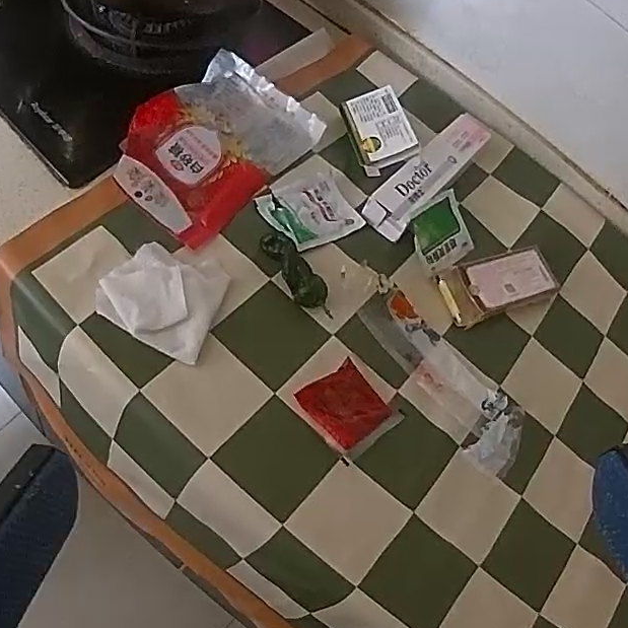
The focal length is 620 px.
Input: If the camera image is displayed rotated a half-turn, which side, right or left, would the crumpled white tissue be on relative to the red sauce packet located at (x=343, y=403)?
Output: Right
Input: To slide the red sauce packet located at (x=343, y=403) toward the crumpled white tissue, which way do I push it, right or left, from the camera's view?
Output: Left
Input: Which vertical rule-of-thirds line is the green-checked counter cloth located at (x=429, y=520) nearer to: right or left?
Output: Right
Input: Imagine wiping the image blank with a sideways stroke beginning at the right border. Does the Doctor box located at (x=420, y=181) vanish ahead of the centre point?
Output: Yes
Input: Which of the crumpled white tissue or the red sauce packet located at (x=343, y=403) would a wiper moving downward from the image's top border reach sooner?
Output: The crumpled white tissue
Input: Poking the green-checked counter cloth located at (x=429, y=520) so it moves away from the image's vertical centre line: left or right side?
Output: Left
